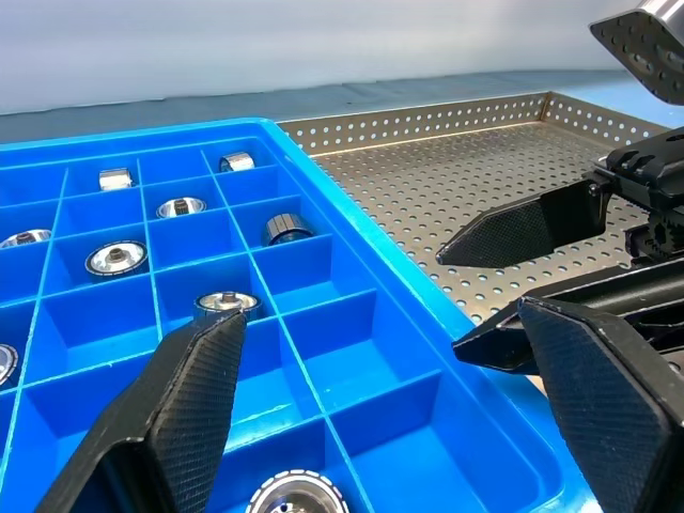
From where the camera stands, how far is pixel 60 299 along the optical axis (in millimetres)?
199

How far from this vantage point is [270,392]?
20.2 cm

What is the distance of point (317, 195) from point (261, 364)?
11.4 cm

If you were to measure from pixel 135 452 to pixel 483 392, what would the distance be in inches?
4.85

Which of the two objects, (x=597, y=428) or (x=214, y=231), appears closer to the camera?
(x=597, y=428)

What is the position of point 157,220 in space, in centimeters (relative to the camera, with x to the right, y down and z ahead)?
(-11.3, -2.5, 25.4)

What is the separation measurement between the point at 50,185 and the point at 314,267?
21.6 centimetres

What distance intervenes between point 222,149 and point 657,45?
1.009 ft

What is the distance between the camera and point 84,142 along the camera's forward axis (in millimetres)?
311

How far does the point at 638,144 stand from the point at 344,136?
351 millimetres

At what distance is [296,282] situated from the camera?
0.848 ft

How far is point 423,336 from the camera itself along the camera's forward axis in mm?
180

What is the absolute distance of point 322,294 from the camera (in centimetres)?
26.1

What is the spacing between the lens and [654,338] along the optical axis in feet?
0.356

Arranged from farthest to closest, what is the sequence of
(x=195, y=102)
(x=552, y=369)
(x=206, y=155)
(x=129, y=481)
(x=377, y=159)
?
(x=195, y=102) → (x=377, y=159) → (x=206, y=155) → (x=552, y=369) → (x=129, y=481)

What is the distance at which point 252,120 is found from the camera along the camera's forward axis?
1.220 feet

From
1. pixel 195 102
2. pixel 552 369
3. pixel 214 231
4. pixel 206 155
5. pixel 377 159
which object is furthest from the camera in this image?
pixel 195 102

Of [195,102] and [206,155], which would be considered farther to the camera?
[195,102]

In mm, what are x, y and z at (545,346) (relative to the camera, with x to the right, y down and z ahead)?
(45, 19, 94)

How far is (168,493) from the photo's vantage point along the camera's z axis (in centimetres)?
6.3

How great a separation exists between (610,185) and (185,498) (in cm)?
18.2

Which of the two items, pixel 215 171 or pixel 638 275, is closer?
pixel 638 275

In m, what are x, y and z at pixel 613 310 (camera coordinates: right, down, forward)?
(0.070, 0.013, 0.110)
